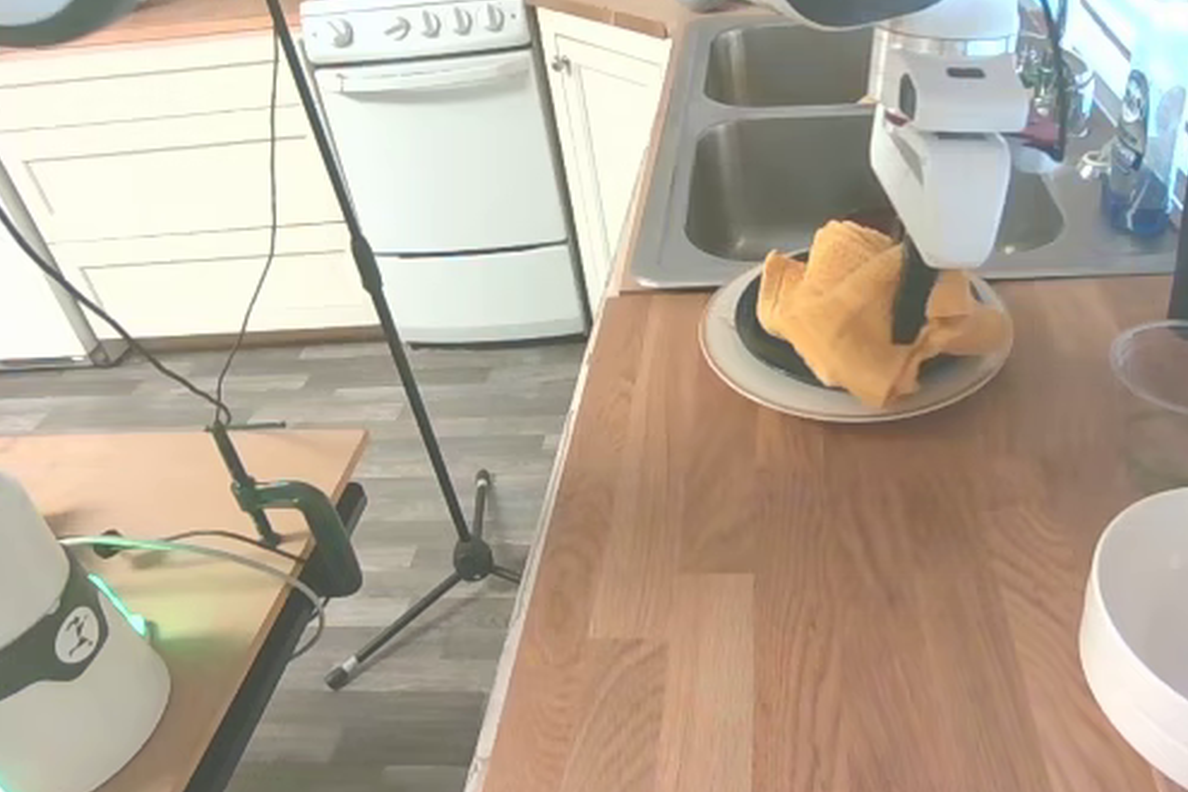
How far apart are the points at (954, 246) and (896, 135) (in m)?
0.136
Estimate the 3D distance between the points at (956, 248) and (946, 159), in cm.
5.2
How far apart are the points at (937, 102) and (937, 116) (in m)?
0.008
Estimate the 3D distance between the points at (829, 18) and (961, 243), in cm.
14.9
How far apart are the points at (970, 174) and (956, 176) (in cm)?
0.8
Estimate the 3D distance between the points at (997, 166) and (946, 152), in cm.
2.9
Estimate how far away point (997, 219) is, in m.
0.537
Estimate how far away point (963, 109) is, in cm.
52.3
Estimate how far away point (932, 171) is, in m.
0.531
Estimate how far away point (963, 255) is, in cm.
54.5
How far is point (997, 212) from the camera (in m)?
0.535
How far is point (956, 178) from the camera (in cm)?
53.0
